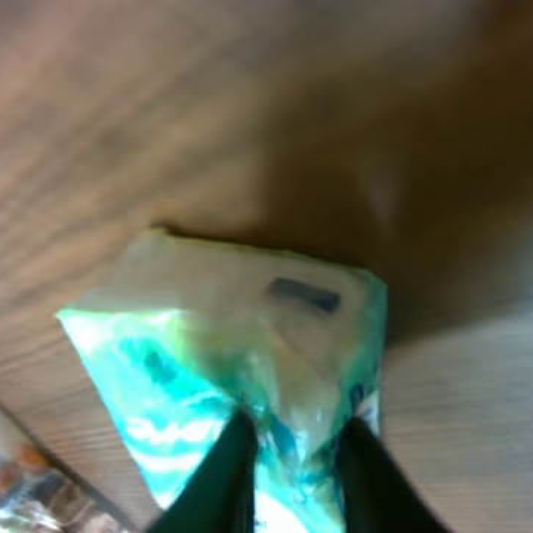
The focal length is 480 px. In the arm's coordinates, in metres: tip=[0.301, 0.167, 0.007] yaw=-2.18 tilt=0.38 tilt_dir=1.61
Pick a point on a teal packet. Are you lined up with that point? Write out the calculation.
Teal packet: pixel (219, 326)
Spot straight below the gripper: (334, 377)
Gap right in the image: about -0.016 m
Gap up in the image: about 0.029 m
Image right, in the arm's axes = (cos(yaw), sin(yaw)) = (cos(-2.18), sin(-2.18)) = (-0.572, -0.820)
Image up, in the arm's axes = (-sin(yaw), cos(yaw)) = (0.820, -0.572)
Move = gap right * image right + gap up * image up = -0.016 * (-0.572, -0.820) + 0.029 * (0.820, -0.572) = (0.033, -0.003) m
New position = tip + move = (0.301, 0.167) + (0.033, -0.003) = (0.334, 0.164) m
Length of the move = sqrt(0.033^2 + (-0.003)^2) = 0.033 m
Lined up (within 0.02 m)? 0.033 >= 0.02, so no
